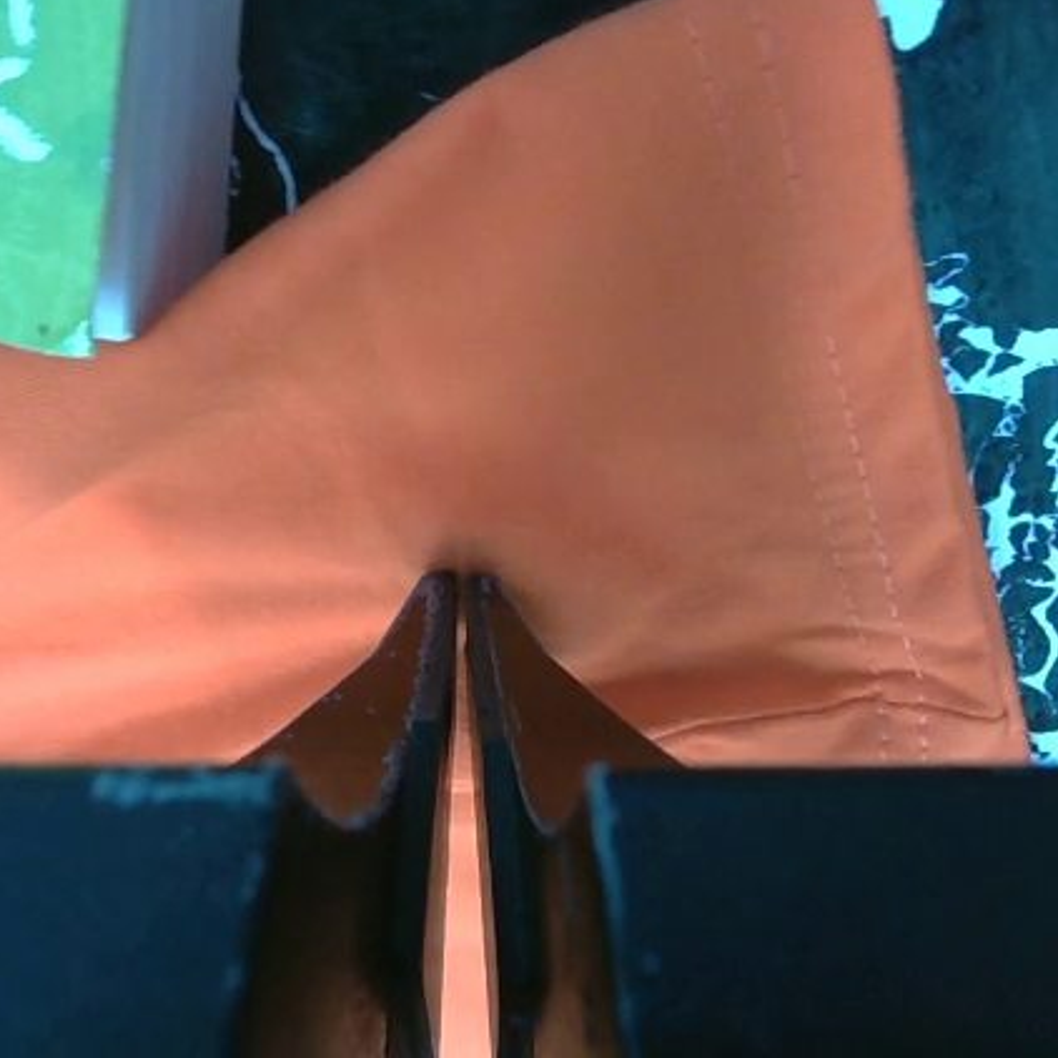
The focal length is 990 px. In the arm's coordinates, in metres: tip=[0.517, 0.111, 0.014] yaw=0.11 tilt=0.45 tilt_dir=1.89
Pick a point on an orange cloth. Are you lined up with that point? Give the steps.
Orange cloth: pixel (597, 344)
Going straight down, the gripper lands at: (459, 594)
Error right in the picture ≈ 0.019 m
Error up in the picture ≈ 0.041 m
Picture right, in the arm's axes = (cos(yaw), sin(yaw)) = (cos(0.11), sin(0.11)) = (0.994, 0.110)
Picture up, in the arm's axes = (-sin(yaw), cos(yaw)) = (-0.110, 0.994)
Move = error right * picture right + error up * picture up = 0.019 * (0.994, 0.110) + 0.041 * (-0.110, 0.994) = (0.014, 0.043) m
New position = tip + move = (0.517, 0.111) + (0.014, 0.043) = (0.531, 0.154) m
Distance to move = sqrt(0.014^2 + 0.043^2) = 0.045 m
Lined up (within 0.02 m)? 0.045 >= 0.02, so no
